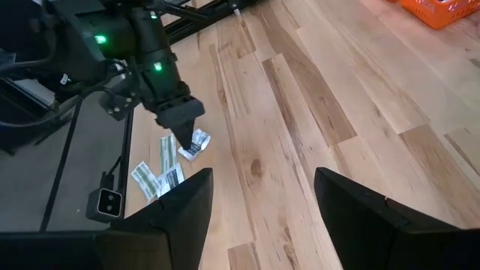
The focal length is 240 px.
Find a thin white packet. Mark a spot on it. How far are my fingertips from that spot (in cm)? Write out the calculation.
Where the fingertips would meet: pixel (267, 175), depth ≈ 10.9 cm
Thin white packet: pixel (200, 138), depth ≈ 43.8 cm
Forward = object depth - fingertip depth = 43.8 - 10.9 = 32.9 cm
Right of the fingertips ≈ -8.9 cm
Down from the fingertips ≈ -1.2 cm
Distance = √(forward² + right² + down²) = √(32.9² + (-8.9)² + (-1.2)²) = 34.1 cm
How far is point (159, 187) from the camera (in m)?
0.42
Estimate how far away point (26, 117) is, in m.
2.34
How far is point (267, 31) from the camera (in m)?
0.53
